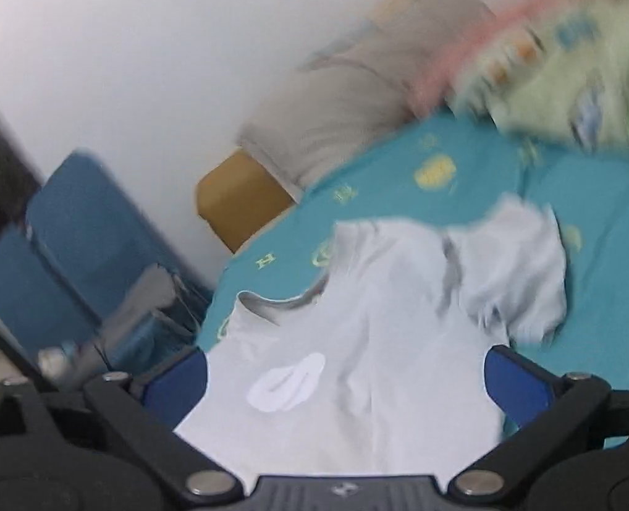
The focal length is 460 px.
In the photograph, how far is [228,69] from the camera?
3.864ft

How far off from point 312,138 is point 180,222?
1.833 ft

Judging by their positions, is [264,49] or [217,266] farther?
[217,266]

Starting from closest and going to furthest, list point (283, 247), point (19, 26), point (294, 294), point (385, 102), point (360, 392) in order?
point (360, 392) < point (294, 294) < point (283, 247) < point (385, 102) < point (19, 26)

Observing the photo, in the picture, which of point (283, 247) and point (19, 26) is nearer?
point (283, 247)

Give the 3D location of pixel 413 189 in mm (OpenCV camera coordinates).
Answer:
(142, -96, 650)

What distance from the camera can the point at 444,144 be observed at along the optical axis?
2.299 feet

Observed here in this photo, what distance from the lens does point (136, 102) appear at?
3.973ft

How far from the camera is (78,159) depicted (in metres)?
1.278

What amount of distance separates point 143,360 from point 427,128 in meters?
0.848

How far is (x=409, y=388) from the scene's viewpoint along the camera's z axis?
0.317 m

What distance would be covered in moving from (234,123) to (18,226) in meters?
0.837

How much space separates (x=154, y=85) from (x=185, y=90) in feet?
0.321

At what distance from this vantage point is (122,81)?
3.885 feet

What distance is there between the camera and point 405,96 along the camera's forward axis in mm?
933

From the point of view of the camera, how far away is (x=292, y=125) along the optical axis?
1.020 m

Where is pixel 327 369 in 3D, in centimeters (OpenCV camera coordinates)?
(1.0, 10.0, 39.4)

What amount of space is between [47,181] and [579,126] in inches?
56.02

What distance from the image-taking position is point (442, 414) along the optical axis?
27.8 cm

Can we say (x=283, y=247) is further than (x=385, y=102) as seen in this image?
No

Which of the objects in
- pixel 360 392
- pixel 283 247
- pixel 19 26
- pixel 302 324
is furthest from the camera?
pixel 19 26

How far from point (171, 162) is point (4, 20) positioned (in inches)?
30.70

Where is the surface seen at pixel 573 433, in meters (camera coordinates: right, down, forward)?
(0.045, 0.032, 0.067)
